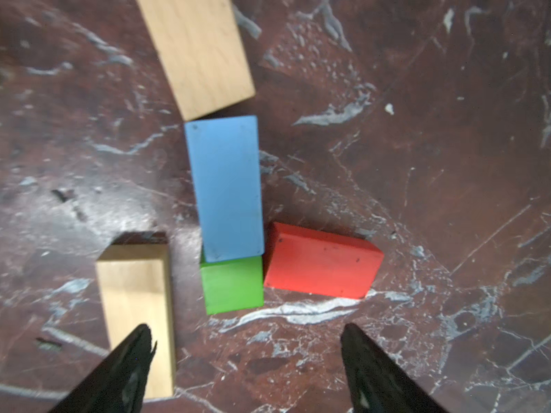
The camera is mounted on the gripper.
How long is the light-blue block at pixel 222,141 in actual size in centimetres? That's around 6.0 centimeters.
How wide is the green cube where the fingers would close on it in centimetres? Best guess: 3.0 centimeters.
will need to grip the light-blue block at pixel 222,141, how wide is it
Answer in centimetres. 2.8 centimeters or so.
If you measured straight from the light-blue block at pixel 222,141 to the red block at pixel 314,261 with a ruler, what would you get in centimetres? approx 7.3 centimeters
